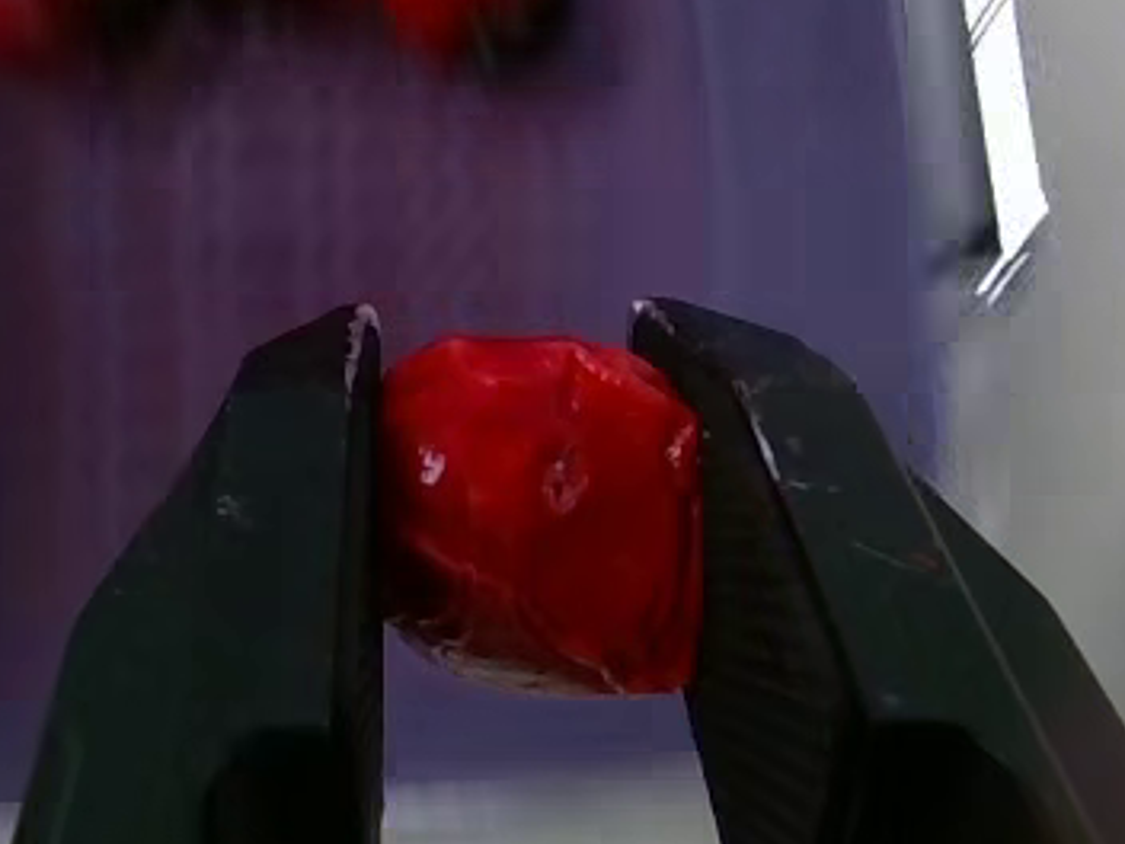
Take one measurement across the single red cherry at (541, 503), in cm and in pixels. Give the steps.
Real size ≈ 2.2 cm
Edge pixels: (541, 337), (541, 688)
Size in the image = 688 - 337 = 351 px
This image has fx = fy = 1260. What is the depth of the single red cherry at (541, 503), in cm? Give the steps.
Distance = focal length × real size / size in the image = 1260 × 2.2 / 351 = 7.9 cm
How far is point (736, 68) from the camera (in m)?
0.182
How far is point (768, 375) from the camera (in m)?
0.077
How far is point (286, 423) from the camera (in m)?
0.074
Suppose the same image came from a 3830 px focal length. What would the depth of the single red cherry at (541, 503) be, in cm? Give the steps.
Distance = focal length × real size / size in the image = 3830 × 2.2 / 351 = 24.0 cm
